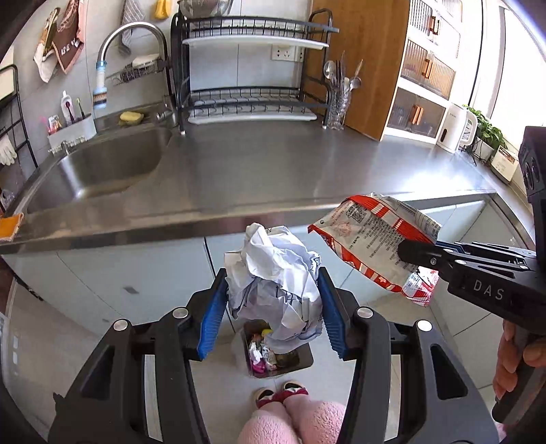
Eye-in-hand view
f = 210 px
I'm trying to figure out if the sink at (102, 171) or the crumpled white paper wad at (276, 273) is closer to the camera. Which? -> crumpled white paper wad
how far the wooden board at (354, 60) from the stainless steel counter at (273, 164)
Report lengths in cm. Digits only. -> 45.1
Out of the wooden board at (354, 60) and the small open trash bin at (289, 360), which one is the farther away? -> small open trash bin
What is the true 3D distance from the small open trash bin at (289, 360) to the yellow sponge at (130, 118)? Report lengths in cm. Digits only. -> 102.5
